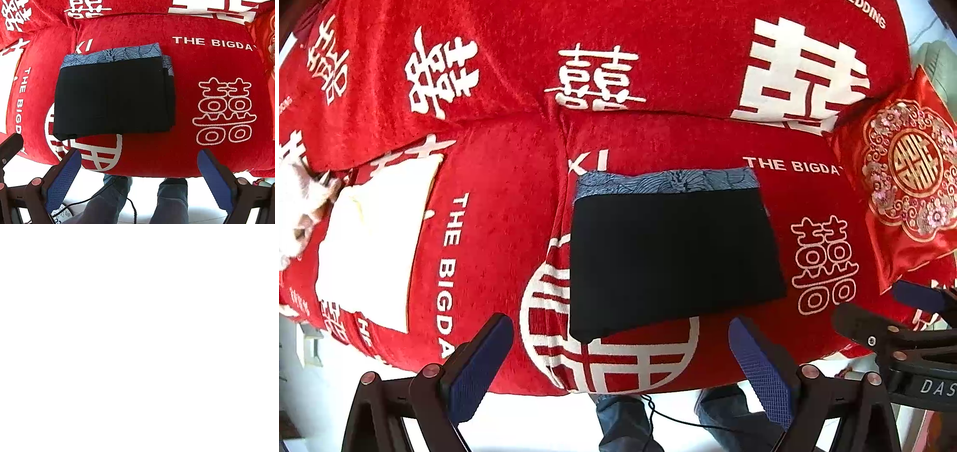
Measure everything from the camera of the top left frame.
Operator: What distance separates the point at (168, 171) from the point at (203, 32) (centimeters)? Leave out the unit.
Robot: 41.4
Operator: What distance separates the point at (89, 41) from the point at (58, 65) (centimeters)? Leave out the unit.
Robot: 13.1
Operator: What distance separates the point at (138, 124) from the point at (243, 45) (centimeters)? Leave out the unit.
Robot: 41.2
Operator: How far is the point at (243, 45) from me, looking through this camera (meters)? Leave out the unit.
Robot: 0.346
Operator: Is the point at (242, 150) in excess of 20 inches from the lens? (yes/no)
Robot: No
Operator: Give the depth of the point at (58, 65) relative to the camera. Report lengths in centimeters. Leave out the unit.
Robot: 43.6
